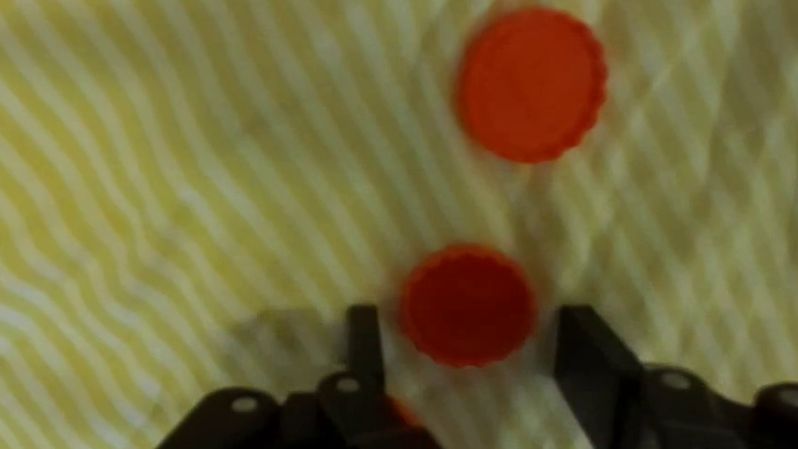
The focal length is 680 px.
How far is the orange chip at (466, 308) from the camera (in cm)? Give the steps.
True size ≈ 2.9 cm
Edges: (418, 350), (517, 265)
Apparent size = sqrt((517 - 418)^2 + (350 - 265)^2) = 130 px
Depth = focal length * true size / apparent size = 680 * 2.9 / 130 = 15.2 cm
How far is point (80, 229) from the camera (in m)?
0.15
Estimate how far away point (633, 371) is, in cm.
13.2
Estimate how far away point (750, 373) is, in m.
0.16
